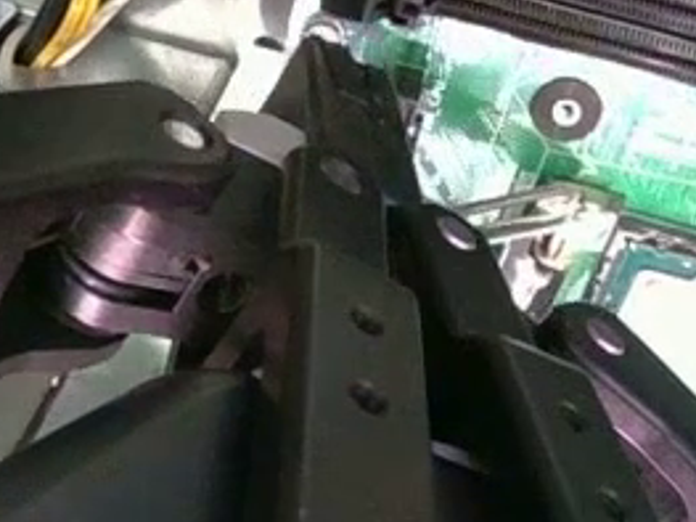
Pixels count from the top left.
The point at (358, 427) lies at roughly 80 millimeters from the camera.
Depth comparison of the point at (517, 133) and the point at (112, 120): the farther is the point at (517, 133).
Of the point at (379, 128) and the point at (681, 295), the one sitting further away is the point at (681, 295).
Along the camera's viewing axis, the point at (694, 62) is 170 millimeters out.
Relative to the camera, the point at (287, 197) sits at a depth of 116 millimeters.
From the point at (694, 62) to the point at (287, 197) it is 86 millimeters.
